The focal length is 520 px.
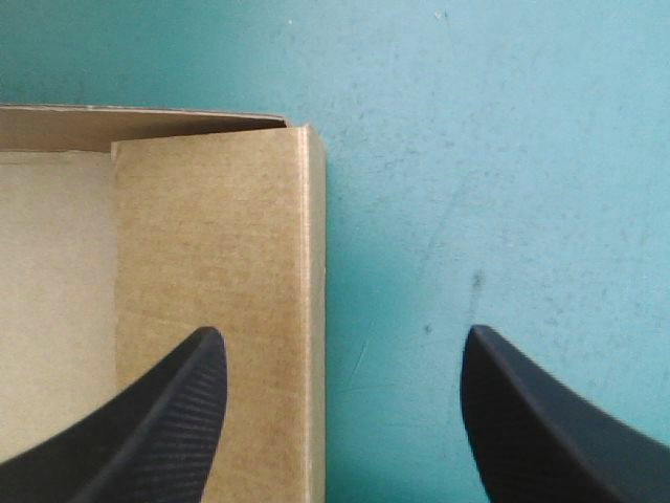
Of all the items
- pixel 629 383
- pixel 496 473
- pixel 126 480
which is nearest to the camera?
pixel 126 480

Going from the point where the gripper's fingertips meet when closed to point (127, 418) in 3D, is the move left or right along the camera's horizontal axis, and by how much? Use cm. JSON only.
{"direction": "left", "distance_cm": 3.2}

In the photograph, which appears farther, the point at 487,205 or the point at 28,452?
the point at 487,205

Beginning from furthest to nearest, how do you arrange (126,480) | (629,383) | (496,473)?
(629,383)
(496,473)
(126,480)

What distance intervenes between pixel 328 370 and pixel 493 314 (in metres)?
0.097

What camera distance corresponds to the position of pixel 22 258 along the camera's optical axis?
0.292 m

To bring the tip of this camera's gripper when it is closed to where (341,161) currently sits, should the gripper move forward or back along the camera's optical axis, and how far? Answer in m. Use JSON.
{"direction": "forward", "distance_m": 0.168}

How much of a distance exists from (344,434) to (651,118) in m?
0.242

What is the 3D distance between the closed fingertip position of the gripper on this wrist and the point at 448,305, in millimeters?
177

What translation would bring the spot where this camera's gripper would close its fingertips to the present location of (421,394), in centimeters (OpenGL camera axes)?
(4.7, -6.1, -16.6)

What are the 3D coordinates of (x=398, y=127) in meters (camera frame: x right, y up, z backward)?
(0.036, 0.056, -0.290)

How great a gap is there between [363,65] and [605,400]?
22.7cm

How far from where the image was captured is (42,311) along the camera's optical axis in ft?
0.956

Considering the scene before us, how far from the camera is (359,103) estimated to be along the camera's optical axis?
29.0 centimetres

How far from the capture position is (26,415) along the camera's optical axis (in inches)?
11.43

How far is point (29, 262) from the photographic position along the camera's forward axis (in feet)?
0.958

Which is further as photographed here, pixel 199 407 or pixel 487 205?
pixel 487 205

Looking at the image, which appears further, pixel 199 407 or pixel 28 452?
pixel 199 407

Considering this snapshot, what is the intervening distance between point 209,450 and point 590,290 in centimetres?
24.3

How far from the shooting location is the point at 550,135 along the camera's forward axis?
11.29 inches

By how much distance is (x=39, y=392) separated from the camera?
0.291 m

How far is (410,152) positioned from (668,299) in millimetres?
161

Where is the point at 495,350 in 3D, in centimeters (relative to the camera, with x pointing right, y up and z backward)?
(3.3, -2.5, -10.6)

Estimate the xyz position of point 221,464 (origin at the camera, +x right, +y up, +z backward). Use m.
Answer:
(-0.046, -0.096, -0.211)

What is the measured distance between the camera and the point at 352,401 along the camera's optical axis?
289 millimetres

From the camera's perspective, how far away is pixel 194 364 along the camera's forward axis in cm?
9.6

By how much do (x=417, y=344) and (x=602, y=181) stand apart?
5.32 inches
